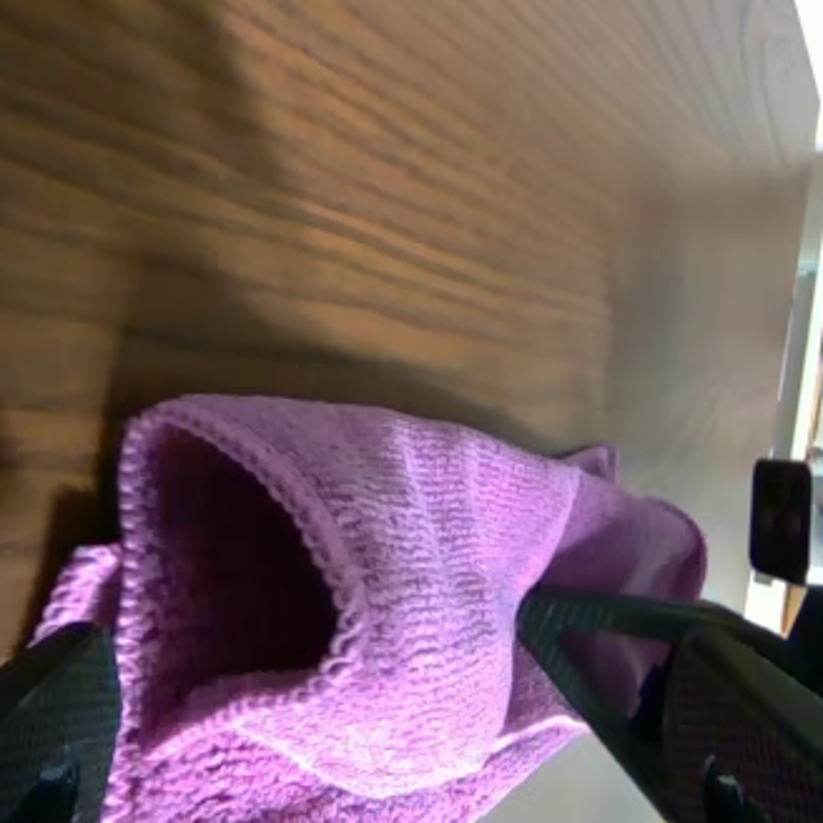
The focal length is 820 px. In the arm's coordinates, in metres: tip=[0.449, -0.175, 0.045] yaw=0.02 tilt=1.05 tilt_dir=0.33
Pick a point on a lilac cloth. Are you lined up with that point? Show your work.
Lilac cloth: pixel (347, 533)
Where the gripper would land if it went straight down: (88, 565)
Gap right in the picture: about 0.029 m
Gap up in the picture: about 0.001 m
Picture right, in the arm's axes = (cos(yaw), sin(yaw)) = (cos(0.02), sin(0.02)) = (1.000, 0.020)
Picture up, in the arm's axes = (-sin(yaw), cos(yaw)) = (-0.020, 1.000)
Move = gap right * picture right + gap up * picture up = 0.029 * (1.000, 0.020) + 0.001 * (-0.020, 1.000) = (0.029, 0.002) m
Target = tip + move = (0.449, -0.175) + (0.029, 0.002) = (0.478, -0.173) m
Length of the move = sqrt(0.029^2 + 0.002^2) = 0.029 m
Lined up (within 0.02 m)? 0.029 >= 0.02, so no
